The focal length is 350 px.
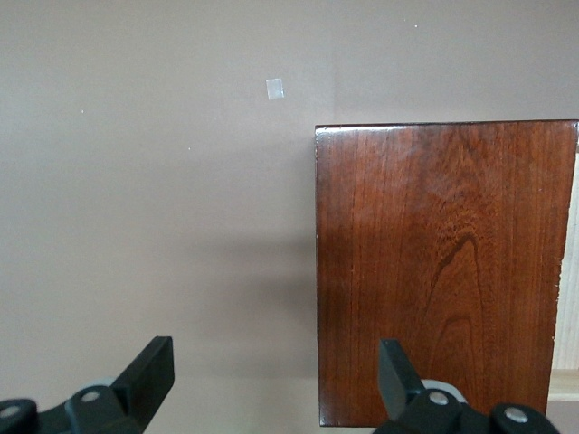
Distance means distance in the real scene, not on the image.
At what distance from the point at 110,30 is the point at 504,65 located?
0.60 metres

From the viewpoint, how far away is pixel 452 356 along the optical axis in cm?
38.6

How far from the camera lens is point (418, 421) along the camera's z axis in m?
0.10

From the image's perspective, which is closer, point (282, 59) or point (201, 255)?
point (282, 59)

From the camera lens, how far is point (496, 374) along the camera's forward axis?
0.39m

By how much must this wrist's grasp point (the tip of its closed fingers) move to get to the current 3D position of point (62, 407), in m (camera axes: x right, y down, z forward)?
(-0.061, -0.004, -0.056)

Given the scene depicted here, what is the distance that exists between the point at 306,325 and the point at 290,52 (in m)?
0.45

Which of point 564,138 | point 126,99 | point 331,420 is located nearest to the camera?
point 564,138

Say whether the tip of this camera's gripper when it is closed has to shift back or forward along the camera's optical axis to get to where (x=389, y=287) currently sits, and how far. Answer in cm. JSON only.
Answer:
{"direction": "forward", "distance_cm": 21.0}

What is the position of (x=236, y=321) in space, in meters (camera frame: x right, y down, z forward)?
(-0.098, 0.177, 0.617)

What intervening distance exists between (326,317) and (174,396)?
433 millimetres

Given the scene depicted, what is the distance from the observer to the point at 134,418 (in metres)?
0.12

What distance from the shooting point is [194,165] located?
0.57m

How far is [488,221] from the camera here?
0.36 metres

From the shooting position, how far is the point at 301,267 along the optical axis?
1.944 ft

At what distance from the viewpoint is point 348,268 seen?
1.222 ft

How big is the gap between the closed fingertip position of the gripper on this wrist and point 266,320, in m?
0.46

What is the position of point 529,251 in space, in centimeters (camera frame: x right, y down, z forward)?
(24.6, 3.2, 36.0)

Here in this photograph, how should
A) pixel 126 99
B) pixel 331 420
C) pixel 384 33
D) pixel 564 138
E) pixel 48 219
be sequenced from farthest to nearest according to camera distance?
pixel 48 219
pixel 126 99
pixel 384 33
pixel 331 420
pixel 564 138

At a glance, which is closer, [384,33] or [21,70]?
[384,33]

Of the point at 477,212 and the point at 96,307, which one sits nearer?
the point at 477,212

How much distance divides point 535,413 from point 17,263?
76.4cm

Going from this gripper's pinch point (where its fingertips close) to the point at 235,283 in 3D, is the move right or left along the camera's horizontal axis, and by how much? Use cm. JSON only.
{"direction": "left", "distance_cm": 8.7}

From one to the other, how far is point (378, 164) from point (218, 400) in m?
0.54

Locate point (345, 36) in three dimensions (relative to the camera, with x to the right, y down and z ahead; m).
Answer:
(0.079, -0.278, 0.525)

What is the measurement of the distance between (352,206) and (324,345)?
0.16 metres

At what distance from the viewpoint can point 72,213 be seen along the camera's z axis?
598mm
